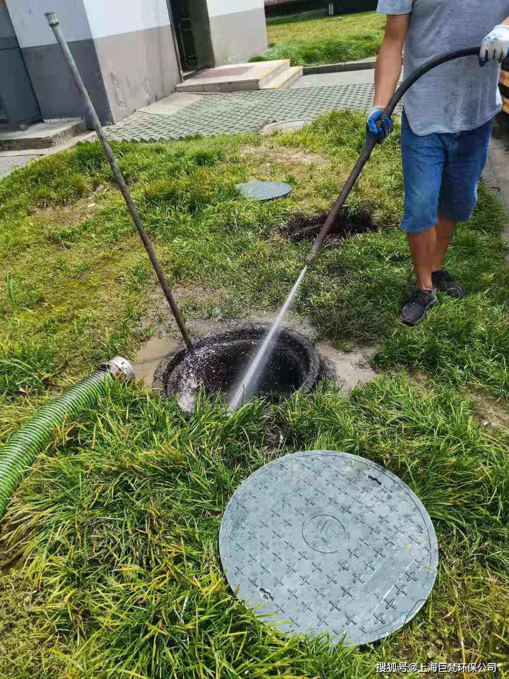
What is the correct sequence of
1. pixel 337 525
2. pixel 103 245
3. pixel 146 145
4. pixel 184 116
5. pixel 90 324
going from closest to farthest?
pixel 337 525 → pixel 90 324 → pixel 103 245 → pixel 146 145 → pixel 184 116

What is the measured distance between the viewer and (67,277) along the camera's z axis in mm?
4027

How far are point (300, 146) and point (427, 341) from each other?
4161mm

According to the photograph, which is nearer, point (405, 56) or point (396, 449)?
point (396, 449)

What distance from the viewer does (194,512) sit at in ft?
6.87

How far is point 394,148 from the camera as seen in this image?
569 cm

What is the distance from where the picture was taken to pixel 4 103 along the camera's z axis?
24.8 feet

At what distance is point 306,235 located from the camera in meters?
4.25

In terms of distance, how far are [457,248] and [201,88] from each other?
8.22 meters

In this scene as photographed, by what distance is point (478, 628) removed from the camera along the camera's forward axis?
1.66m

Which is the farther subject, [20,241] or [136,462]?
[20,241]

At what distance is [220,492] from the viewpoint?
213 cm

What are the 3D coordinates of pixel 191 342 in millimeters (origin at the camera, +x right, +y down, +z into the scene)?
(-397, 16, 3004)

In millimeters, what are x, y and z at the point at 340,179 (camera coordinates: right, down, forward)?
(901, -1680, 5055)

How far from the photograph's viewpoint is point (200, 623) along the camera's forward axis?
5.48 ft

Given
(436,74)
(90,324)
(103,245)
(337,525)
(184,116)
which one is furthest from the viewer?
(184,116)

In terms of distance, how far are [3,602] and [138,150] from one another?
5598mm

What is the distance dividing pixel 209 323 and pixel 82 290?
1228 millimetres

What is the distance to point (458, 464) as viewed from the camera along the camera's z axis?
82.5 inches

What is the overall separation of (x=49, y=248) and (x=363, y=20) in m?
16.8

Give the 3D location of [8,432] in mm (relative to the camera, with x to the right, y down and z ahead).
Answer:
(-1288, 484, 2510)

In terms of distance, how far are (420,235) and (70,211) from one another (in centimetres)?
379

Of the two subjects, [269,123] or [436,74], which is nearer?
[436,74]
